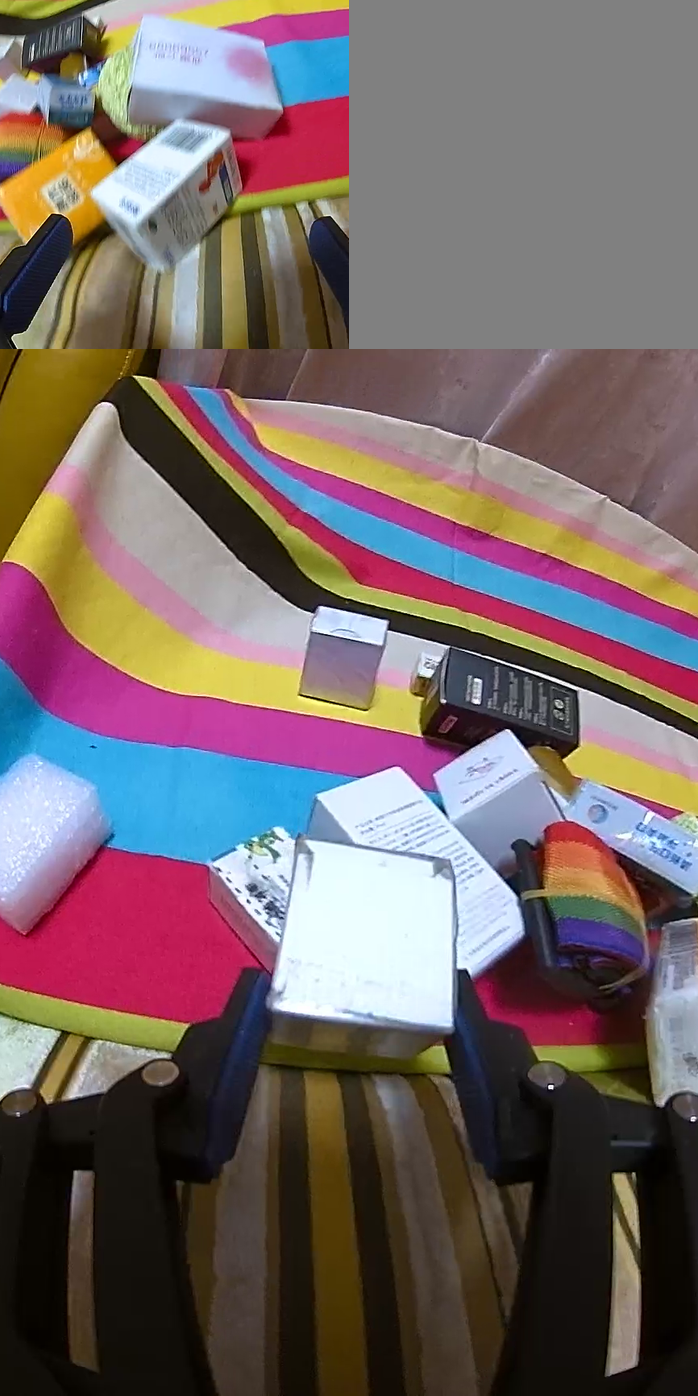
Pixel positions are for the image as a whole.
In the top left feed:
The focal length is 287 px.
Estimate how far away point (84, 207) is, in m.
0.15
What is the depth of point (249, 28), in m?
0.24
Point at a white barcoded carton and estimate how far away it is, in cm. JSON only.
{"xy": [172, 188], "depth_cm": 11.8}
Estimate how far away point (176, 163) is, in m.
0.13
